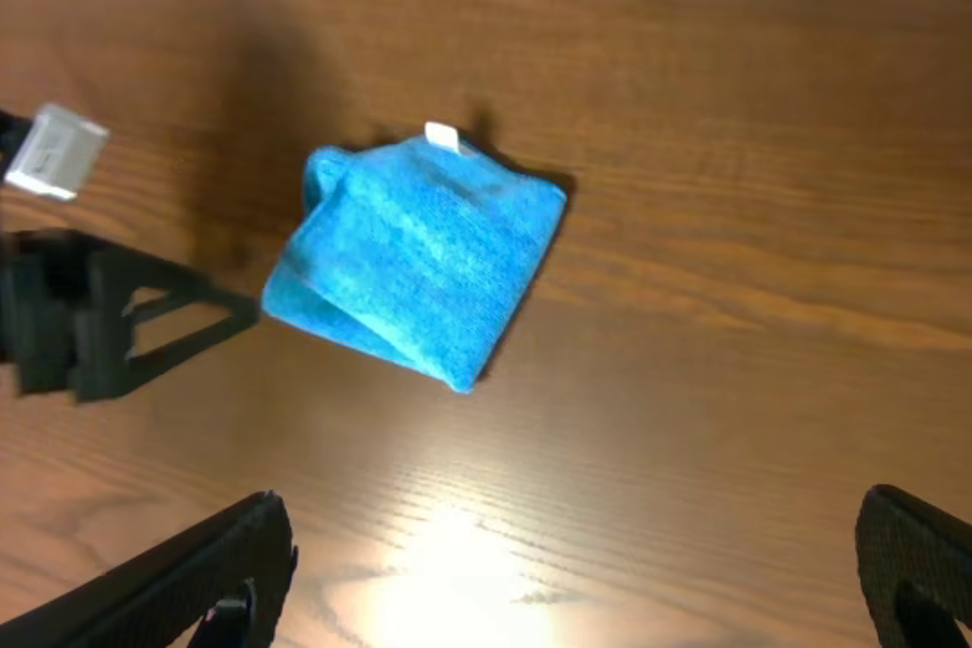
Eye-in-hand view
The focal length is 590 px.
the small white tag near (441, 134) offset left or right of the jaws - left 8 cm
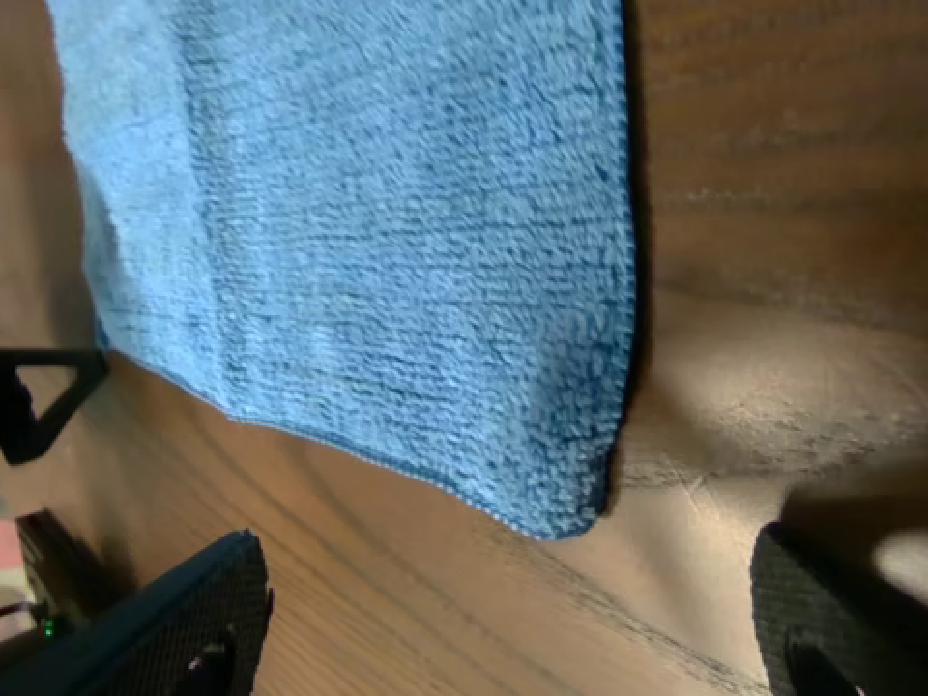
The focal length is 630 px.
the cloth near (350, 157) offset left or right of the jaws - left 4 cm
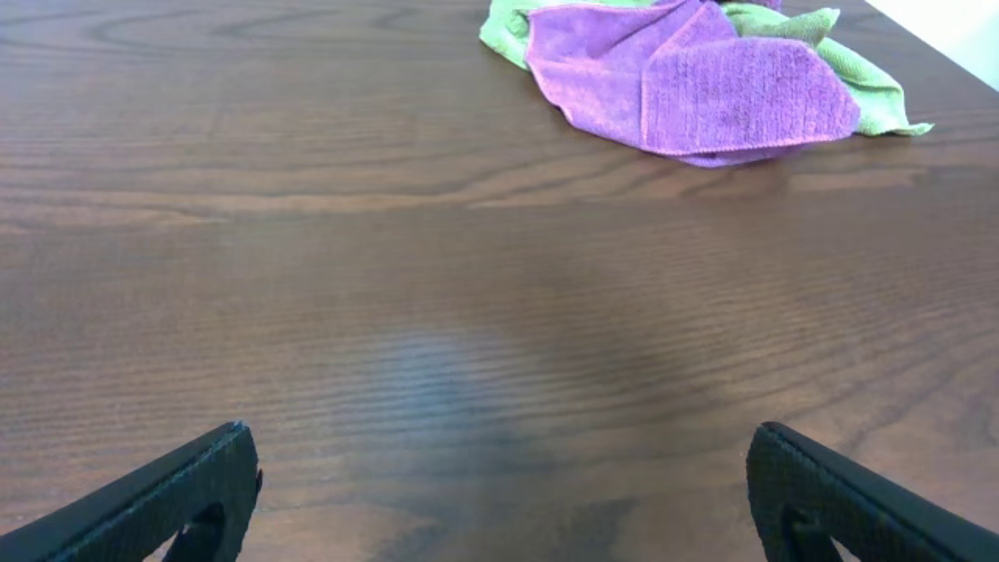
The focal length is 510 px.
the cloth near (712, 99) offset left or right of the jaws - right 14 cm
